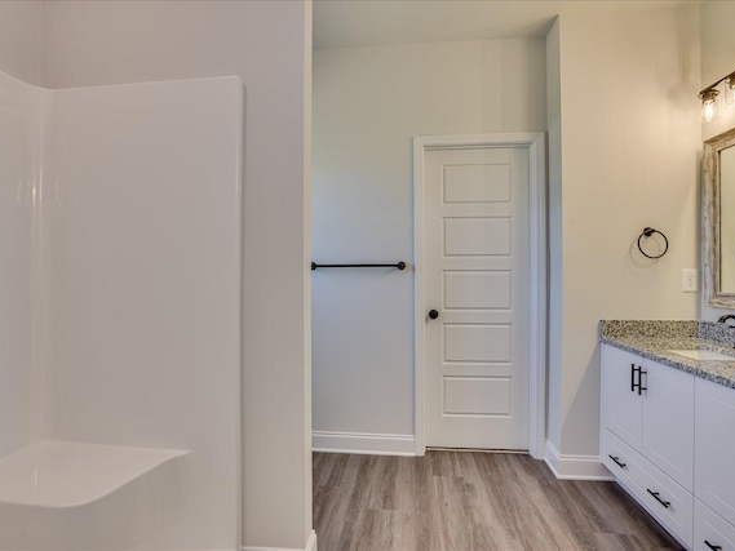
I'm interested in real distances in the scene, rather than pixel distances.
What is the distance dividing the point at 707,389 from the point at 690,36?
6.59ft

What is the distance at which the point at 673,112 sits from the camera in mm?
2123

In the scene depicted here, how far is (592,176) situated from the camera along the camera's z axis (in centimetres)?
214

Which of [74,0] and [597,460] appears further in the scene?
[597,460]

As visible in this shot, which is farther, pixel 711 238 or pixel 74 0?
pixel 711 238

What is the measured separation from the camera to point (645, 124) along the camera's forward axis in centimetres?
213

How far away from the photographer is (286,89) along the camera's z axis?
1360 millimetres

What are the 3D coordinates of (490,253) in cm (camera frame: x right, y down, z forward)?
(82, -15, 248)

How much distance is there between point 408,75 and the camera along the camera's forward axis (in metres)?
2.44

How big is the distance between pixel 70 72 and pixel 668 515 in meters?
3.06

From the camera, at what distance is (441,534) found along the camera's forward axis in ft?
5.48

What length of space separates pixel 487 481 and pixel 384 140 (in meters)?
2.17

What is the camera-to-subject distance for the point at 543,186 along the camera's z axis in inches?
92.2

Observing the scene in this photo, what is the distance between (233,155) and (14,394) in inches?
45.7

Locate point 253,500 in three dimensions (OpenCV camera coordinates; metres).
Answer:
(-0.42, 0.84, 1.36)

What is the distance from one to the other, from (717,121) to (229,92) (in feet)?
8.02

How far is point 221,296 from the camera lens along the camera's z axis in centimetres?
133

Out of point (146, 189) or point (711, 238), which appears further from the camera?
point (711, 238)

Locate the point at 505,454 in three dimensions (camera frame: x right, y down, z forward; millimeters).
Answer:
(903, 1175, 2437)

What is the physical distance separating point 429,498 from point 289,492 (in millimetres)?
927

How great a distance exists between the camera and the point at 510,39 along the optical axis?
2.39m
